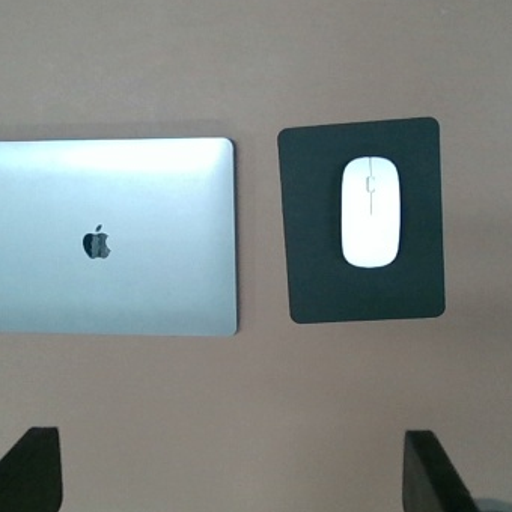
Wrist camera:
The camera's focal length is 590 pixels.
To shrink the gap between the white mouse and the silver laptop, which way in the picture should the white mouse be slid, right or left?
Answer:
Left
Seen from the camera, does reaching the white mouse from its right put the hand between the silver laptop and the white mouse?
Answer:
No
Is this statement true or false: the silver laptop is larger than the white mouse in real life?
Answer:
True
